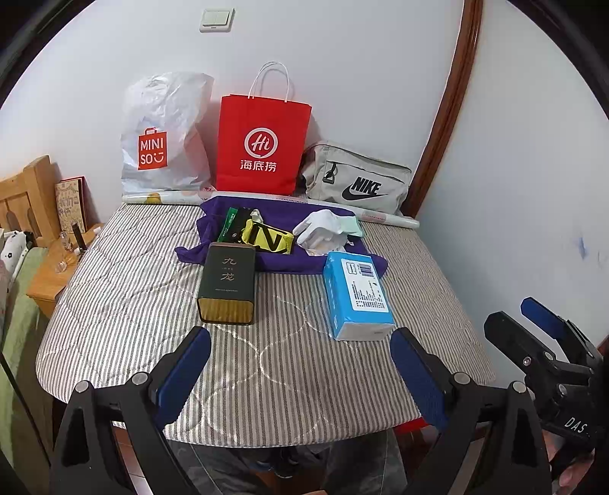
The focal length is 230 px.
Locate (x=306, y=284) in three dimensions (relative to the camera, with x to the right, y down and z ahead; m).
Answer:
(0.011, 0.037, 0.435)

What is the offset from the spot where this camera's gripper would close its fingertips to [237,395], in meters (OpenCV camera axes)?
(-0.082, 0.135, 0.131)

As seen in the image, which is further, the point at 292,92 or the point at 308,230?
the point at 292,92

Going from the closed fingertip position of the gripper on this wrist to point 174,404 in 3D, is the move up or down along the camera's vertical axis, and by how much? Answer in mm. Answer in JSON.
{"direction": "down", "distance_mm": 18}

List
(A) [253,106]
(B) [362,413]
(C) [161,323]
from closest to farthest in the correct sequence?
(B) [362,413] → (C) [161,323] → (A) [253,106]

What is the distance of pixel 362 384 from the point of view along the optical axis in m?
0.31

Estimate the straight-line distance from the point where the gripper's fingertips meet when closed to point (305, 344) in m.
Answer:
0.23

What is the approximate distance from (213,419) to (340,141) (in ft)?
2.55

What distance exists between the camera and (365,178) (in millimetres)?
623

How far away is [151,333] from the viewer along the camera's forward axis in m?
0.29

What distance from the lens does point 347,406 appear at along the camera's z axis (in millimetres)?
280

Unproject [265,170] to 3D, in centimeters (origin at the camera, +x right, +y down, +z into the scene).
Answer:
(-9.4, -25.3, 58.8)

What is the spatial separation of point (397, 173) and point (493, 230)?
0.35 m

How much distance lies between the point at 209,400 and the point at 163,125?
556 millimetres

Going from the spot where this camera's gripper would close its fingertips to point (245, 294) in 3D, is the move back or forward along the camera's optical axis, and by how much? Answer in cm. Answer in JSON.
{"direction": "forward", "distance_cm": 17.8}

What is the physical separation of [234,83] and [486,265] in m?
0.91

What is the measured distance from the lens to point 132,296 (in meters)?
0.32

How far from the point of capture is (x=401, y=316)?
425 mm

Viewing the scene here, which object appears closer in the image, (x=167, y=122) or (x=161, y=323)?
(x=161, y=323)

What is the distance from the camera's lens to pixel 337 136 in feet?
2.18

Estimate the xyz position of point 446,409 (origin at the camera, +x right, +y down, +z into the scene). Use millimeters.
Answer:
(50, 49, 57)

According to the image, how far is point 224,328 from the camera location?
0.33m

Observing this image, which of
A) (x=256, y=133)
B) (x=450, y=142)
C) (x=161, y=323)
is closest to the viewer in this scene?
(x=161, y=323)

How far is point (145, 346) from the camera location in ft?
0.89

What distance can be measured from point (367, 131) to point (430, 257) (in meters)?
0.45

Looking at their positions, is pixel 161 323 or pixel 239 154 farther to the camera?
pixel 239 154

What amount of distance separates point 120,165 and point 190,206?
14.50 inches
